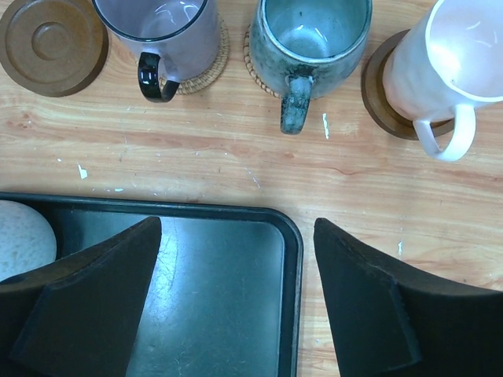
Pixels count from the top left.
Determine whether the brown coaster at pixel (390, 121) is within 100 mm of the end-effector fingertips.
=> nope
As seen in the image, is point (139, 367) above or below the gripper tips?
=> below
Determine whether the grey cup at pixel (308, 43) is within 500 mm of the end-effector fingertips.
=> yep
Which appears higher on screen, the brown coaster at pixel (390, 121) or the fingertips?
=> the brown coaster at pixel (390, 121)
